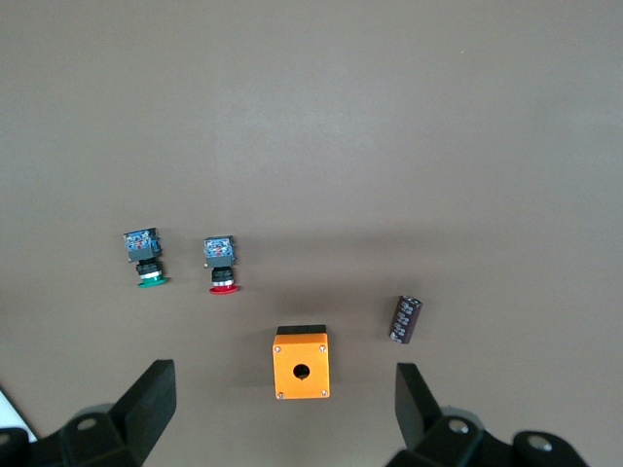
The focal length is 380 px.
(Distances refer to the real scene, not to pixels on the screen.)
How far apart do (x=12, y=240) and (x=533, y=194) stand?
0.735 metres

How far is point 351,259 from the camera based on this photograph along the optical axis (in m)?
0.533

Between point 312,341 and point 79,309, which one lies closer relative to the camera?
point 312,341

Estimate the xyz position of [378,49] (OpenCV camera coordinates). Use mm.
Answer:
(84, -242, 487)

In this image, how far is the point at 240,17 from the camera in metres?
0.481

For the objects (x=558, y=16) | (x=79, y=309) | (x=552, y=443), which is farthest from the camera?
(x=79, y=309)

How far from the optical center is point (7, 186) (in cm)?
51.6

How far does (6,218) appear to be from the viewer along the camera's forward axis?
0.523m

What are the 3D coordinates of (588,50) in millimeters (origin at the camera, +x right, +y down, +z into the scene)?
(358, -242, 488)

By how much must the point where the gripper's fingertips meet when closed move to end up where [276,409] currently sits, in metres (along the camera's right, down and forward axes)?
(-0.046, 0.206, 0.409)

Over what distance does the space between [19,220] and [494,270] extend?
2.211 ft

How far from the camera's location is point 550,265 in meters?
0.535

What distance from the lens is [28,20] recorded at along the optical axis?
481 millimetres

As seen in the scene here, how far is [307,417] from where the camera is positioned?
0.575 metres

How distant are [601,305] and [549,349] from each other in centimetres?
9.8

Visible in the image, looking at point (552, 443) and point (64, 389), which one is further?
point (64, 389)

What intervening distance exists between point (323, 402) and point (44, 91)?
1.921 ft

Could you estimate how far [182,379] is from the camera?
22.22 inches

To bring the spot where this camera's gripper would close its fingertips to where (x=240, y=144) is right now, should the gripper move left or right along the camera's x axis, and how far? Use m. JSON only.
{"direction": "left", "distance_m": 0.087}

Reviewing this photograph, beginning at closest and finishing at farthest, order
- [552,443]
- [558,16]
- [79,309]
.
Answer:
[552,443], [558,16], [79,309]

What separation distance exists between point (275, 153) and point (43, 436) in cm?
56.6

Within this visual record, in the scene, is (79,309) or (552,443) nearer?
(552,443)

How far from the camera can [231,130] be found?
50.4cm

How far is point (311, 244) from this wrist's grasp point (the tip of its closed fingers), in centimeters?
36.9

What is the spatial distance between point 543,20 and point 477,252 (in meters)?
0.313

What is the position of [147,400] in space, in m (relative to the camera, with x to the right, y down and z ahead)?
(-0.055, 0.055, 0.124)

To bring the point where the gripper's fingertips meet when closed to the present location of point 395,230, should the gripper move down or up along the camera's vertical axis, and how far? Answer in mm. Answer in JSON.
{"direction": "up", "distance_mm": 67}
